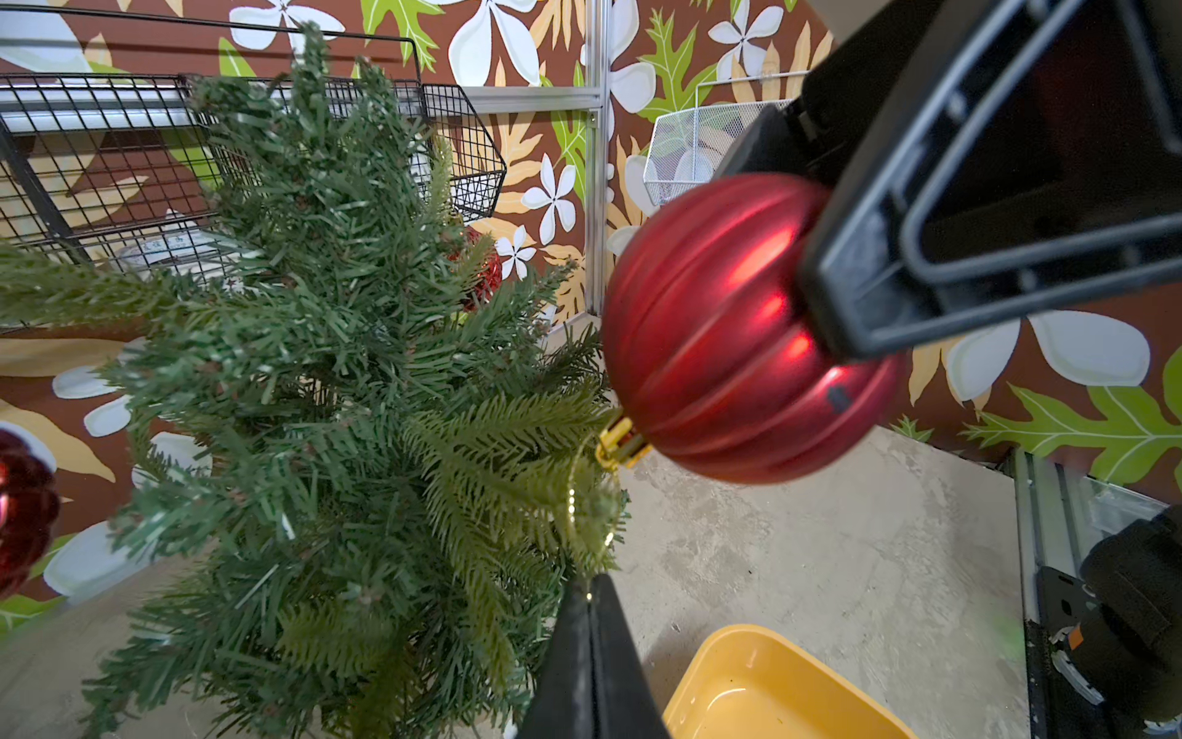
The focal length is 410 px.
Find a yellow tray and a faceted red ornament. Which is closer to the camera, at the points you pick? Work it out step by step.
Yellow tray: at (757, 688), depth ~ 32.9 cm
Faceted red ornament: at (736, 393), depth ~ 6.5 cm
Compare the depths: 6.5 < 32.9
Closer: faceted red ornament
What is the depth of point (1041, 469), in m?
0.539
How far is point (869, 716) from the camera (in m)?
0.280
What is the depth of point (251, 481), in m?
0.122
